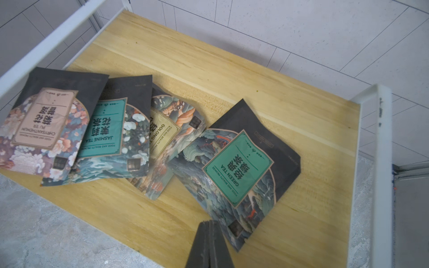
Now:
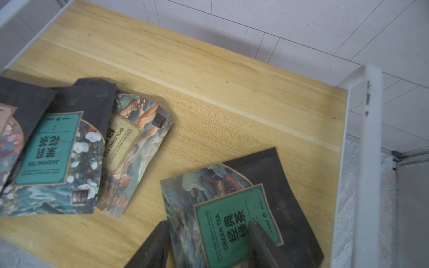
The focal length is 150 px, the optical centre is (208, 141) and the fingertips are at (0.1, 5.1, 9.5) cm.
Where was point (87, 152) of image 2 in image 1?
[135, 129]
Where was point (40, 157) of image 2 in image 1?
[96, 134]
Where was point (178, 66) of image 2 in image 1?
[215, 75]
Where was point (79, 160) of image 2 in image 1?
[130, 135]
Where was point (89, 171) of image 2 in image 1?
[139, 144]
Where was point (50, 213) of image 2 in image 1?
[111, 177]
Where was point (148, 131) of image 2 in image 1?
[185, 130]
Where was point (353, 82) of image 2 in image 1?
[365, 98]
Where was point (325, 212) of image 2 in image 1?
[343, 206]
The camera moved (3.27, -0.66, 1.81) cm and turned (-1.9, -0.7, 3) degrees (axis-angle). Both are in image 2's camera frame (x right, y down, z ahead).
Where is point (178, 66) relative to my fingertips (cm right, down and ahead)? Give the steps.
Same point in image 1: (215, 75)
Lens distortion: small
Without the rotation = (215, 75) rotated by (1.9, 0.7, -3) degrees = (213, 69)
Shift in x = 213 - 178 = 35 px
Pixels from centre = 213 - 208 = 5 px
Depth = (focal length · move right - pixels from centre · move ahead) / shift = (150 · 3.27 - 5 · 1.81) / 35 = (490.5 - 9.05) / 35 = 481.45 / 35 = 13.8 cm
Right of the camera ≈ -2.7 cm
Down from the camera ≈ -6.5 cm
Offset = (right, down, depth) - fingertips = (-2.7, -6.5, 13.8) - (0.1, 5.1, 9.5) = (-2.8, -11.6, 4.3) cm
Would the fingertips close on that exact spot? no
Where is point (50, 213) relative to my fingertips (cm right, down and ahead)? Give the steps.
Same point in image 1: (111, 177)
Lens distortion: small
Without the rotation = (111, 177) rotated by (1.9, 0.7, -3) degrees = (116, 176)
Shift in x = 116 - 50 = 66 px
Pixels from centre = 116 - 208 = -92 px
Depth = (focal length · move right - pixels from centre · move ahead) / shift = (150 · 3.27 - (-92) · 1.81) / 66 = (490.5 - (-166.52)) / 66 = 657.02 / 66 = 10.0 cm
Right of the camera ≈ -10.6 cm
Down from the camera ≈ 4.4 cm
Offset = (right, down, depth) - fingertips = (-10.6, 4.4, 10.0) - (0.1, 5.1, 9.5) = (-10.7, -0.7, 0.5) cm
Would the fingertips close on that exact spot? no
